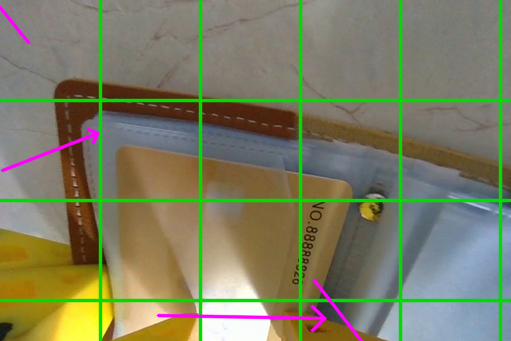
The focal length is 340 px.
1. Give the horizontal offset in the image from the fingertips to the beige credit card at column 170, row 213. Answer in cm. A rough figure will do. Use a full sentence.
The sideways correction needed to align the end effector with the beige credit card at column 170, row 213 is 2 cm to the left.
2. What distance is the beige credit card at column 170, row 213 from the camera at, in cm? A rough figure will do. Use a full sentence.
The beige credit card at column 170, row 213 has a depth from the camera of 8 cm.
